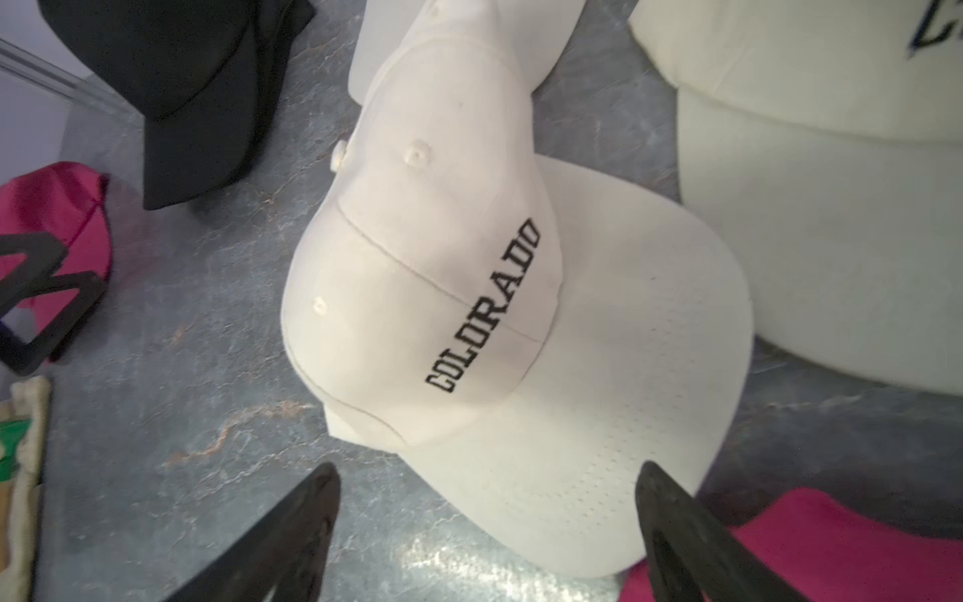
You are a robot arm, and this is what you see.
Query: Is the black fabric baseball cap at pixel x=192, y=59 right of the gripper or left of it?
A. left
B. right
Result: A
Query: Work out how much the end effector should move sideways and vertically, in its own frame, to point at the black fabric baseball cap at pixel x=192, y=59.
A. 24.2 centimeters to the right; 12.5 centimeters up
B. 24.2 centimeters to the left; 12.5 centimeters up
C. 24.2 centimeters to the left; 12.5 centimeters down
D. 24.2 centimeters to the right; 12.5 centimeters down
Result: B
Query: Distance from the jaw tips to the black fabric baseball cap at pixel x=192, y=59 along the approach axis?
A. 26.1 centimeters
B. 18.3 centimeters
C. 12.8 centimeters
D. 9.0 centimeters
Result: A
